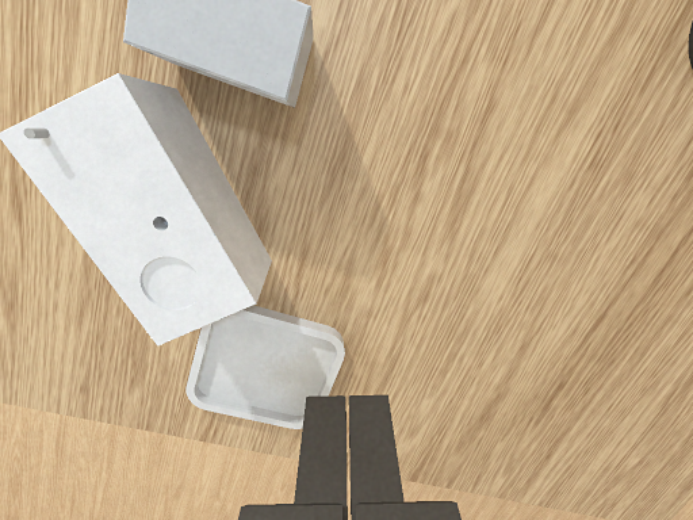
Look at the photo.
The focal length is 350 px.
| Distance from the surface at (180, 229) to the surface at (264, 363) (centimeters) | 17.2 |
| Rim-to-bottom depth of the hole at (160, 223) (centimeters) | 1.2 |
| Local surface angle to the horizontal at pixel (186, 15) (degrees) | 0 |
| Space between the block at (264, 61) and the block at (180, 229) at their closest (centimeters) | 1.5 |
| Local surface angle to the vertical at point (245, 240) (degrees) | 0 |
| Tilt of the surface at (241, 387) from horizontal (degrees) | 0 |
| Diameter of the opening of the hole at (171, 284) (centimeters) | 3.6 |
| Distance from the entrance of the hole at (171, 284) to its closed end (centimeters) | 0.3 |
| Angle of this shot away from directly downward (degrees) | 21 |
